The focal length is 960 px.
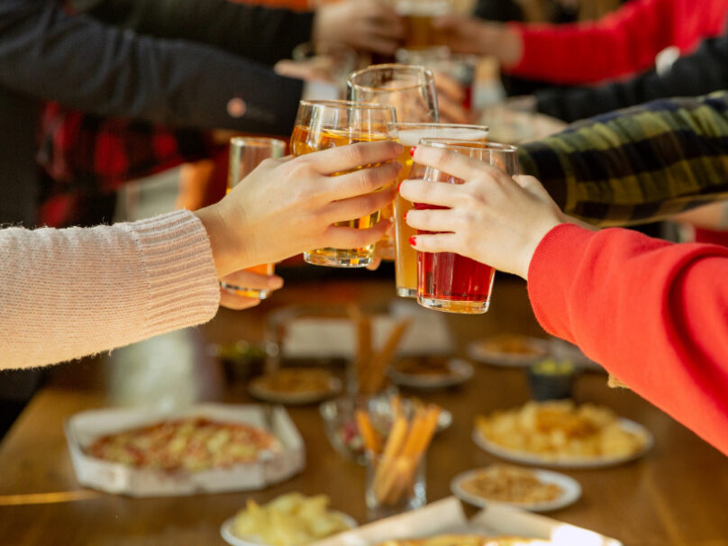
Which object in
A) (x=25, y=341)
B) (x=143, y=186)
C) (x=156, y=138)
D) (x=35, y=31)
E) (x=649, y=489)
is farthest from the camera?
(x=143, y=186)

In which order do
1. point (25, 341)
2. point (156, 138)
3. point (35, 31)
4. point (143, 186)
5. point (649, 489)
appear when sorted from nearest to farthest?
1. point (25, 341)
2. point (649, 489)
3. point (35, 31)
4. point (156, 138)
5. point (143, 186)

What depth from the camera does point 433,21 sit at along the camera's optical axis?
2004 millimetres

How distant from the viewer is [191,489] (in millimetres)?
1442

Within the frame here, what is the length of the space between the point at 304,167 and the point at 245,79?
95 centimetres

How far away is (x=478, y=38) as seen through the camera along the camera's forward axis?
7.46 feet

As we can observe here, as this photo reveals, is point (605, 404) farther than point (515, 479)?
Yes

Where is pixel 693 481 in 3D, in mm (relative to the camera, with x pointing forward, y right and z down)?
(1469, 509, 323)

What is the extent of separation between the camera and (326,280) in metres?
3.03

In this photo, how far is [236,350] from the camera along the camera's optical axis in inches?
82.7

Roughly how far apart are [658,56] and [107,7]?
1.54 metres

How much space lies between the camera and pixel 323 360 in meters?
2.23

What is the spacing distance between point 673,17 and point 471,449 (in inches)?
62.4

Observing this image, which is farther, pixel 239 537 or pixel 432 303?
pixel 239 537

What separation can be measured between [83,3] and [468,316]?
129 centimetres

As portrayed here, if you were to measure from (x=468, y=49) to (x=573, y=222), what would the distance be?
1500 millimetres

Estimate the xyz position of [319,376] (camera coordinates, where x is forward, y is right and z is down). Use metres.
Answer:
(2.07, -0.10, 0.22)

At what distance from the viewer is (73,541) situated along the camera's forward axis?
1.26 metres

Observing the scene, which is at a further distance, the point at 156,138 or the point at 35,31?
the point at 156,138

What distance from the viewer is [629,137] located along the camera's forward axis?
4.01 feet

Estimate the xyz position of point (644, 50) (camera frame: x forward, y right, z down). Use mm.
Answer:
(2715, 805, -637)

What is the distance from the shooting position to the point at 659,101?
1.27 metres

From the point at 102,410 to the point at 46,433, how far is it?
133mm
